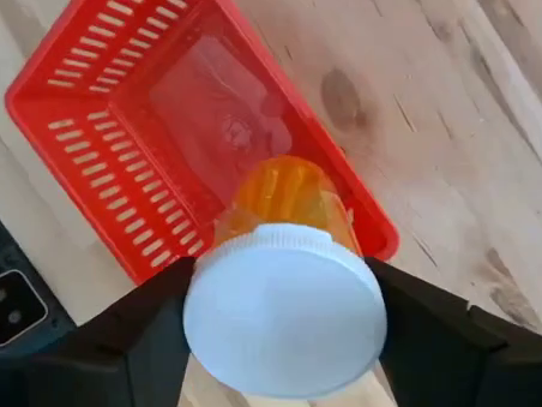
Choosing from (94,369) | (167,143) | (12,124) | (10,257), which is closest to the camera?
(94,369)

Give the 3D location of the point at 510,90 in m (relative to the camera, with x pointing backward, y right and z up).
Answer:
(-0.168, 0.099, 0.047)

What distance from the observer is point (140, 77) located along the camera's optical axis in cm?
20.7

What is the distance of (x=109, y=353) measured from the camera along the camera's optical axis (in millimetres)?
57

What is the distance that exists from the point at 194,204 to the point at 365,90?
0.11 metres

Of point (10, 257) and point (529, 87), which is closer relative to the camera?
point (529, 87)

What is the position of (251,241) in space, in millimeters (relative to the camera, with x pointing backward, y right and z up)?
(-81, -4, -8)

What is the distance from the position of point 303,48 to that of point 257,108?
36 millimetres

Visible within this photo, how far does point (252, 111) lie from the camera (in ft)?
0.65

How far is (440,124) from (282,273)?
0.13 metres

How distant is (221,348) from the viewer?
0.09 metres

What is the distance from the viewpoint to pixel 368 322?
0.09 m

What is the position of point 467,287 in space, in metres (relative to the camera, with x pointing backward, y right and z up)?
(-0.196, 0.095, -0.041)

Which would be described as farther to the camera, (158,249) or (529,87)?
(158,249)

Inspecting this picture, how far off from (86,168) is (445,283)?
0.18 m

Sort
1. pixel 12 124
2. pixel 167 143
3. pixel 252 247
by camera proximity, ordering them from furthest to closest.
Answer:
1. pixel 12 124
2. pixel 167 143
3. pixel 252 247

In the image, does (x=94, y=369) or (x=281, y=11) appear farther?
(x=281, y=11)

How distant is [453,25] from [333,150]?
0.261 feet

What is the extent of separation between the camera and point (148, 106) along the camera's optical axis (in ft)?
0.70

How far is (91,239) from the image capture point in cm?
25.6

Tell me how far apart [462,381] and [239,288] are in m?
0.04

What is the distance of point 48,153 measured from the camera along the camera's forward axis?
0.17 m

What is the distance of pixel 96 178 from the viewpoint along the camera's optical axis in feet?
0.61
